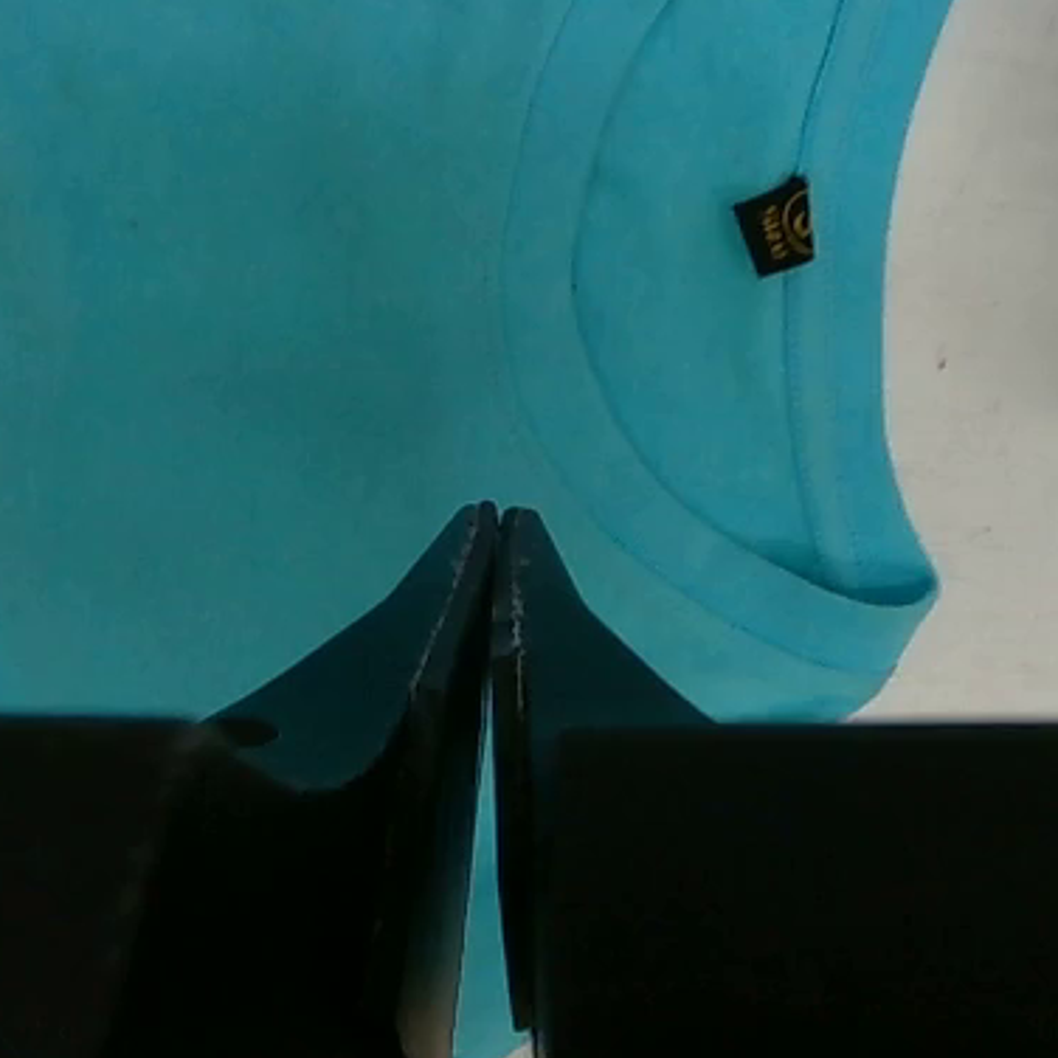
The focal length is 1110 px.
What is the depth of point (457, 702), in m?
0.09
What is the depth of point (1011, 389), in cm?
24.2
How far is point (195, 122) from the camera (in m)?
0.21
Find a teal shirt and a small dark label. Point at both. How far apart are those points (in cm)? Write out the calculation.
Teal shirt: pixel (66, 229), depth ≈ 21.5 cm
Small dark label: pixel (775, 226), depth ≈ 22.1 cm
Offset across the image ≈ 14.0 cm
Depth offset = 22.1 − 21.5 = 0.6 cm
Total distance = √(offset across the image² + depth offset²) = √(14.0² + 0.6²) = 14.0 cm
